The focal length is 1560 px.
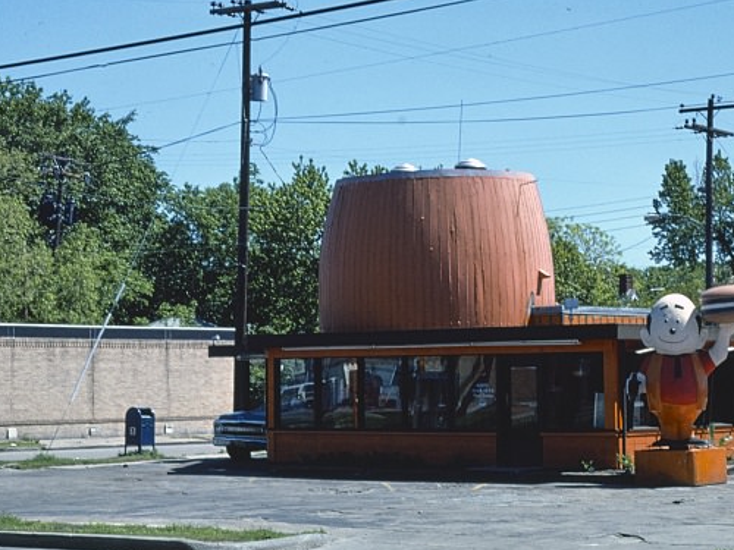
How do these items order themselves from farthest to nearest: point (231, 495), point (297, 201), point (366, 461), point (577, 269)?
point (577, 269) → point (297, 201) → point (366, 461) → point (231, 495)

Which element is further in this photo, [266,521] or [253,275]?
[253,275]

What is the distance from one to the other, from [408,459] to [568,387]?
3.62 metres

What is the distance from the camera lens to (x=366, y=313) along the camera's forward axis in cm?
3042

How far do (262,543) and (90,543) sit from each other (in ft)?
7.05

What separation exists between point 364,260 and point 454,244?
6.12ft

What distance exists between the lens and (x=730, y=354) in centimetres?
2994

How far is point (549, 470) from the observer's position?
27.7 meters

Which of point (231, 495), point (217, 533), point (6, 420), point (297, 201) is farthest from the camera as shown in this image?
point (297, 201)

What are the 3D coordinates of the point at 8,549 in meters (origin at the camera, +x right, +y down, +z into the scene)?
(-4.17, 3.18, 18.23)

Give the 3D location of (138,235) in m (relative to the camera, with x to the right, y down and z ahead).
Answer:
(-11.62, -2.02, 79.23)

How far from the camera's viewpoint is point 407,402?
97.7ft

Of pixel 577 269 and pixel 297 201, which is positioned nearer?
pixel 297 201

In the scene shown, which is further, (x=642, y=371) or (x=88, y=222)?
(x=88, y=222)

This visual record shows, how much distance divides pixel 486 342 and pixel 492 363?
815 mm

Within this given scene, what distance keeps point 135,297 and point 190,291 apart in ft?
21.7

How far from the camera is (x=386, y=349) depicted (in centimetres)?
2966

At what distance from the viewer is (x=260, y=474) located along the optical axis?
1174 inches

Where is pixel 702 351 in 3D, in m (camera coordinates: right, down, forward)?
(5.60, 1.27, 26.00)

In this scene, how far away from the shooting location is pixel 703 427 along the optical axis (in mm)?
29360

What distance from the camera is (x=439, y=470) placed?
94.9 feet

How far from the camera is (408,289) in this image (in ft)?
98.2

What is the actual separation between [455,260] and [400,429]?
3.40 m
